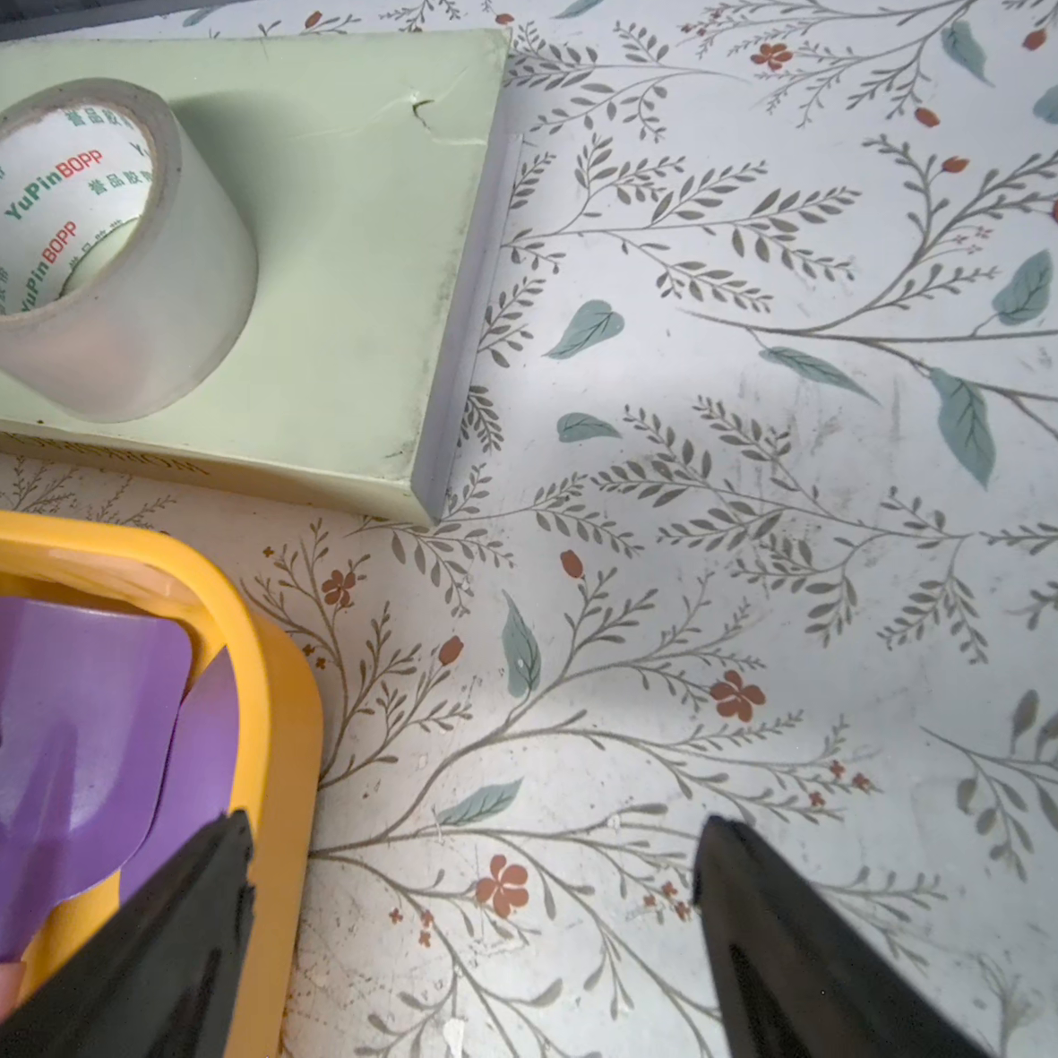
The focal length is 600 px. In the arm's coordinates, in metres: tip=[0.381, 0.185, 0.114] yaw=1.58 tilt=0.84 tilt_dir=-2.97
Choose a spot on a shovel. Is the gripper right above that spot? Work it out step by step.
Shovel: at (73, 679)
Going straight down, the gripper lands at: (539, 806)
Error right in the image ~ -0.156 m
Error up in the image ~ 0.034 m
Image right, in the arm's axes = (cos(yaw), sin(yaw)) = (cos(1.58), sin(1.58)) = (-0.009, 1.000)
Image up, in the arm's axes = (-sin(yaw), cos(yaw)) = (-1.000, -0.009)
Move = error right * image right + error up * image up = -0.156 * (-0.009, 1.000) + 0.034 * (-1.000, -0.009) = (-0.033, -0.156) m
New position = tip + move = (0.381, 0.185) + (-0.033, -0.156) = (0.348, 0.029) m
Distance to move = sqrt((-0.033)**2 + (-0.156)**2) = 0.159 m
Lined up (within 0.02 m)? 0.159 >= 0.02, so no
